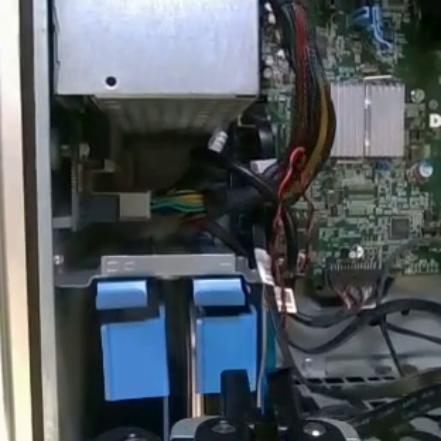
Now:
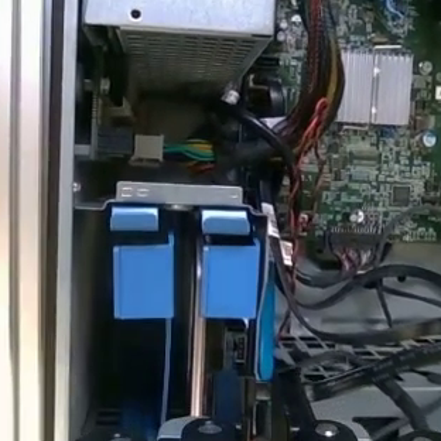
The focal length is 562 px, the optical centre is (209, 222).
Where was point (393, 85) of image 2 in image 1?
[386, 116]
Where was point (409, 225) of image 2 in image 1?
[410, 258]
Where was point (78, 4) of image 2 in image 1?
[49, 75]
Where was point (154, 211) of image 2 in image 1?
[142, 285]
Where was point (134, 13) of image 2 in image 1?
[110, 80]
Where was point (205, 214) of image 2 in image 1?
[197, 284]
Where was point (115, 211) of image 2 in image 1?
[100, 287]
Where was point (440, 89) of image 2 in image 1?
[434, 117]
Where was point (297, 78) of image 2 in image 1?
[287, 114]
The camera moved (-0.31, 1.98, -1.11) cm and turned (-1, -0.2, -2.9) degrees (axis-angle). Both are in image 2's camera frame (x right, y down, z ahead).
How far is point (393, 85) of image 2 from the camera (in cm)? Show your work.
In image 1: (386, 116)
Lens distortion: small
With the camera's turn undone = (386, 116) rotated by (1, 0.2, 2.9) degrees = (394, 115)
Parallax in y = 115 - 85 = 30 px
Pixels from centre = 115 - 222 = -107 px
Depth = (focal length * move down - pixels from centre * move ahead) / parallax = (562 * 1.98 - (-107) * (-1.11)) / 30 = (1112.76 - 118.77) / 30 = 993.99 / 30 = 33.1 cm
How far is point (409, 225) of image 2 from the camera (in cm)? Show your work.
In image 1: (410, 258)
Lens distortion: small
With the camera's turn undone = (410, 258) rotated by (1, 0.2, 2.9) degrees = (410, 258)
Parallax in y = 258 - 225 = 33 px
Pixels from centre = 258 - 222 = 36 px
Depth = (focal length * move down - pixels from centre * move ahead) / parallax = (562 * 1.98 - 36 * (-1.11)) / 33 = (1112.76 - (-39.96)) / 33 = 1152.72 / 33 = 34.9 cm
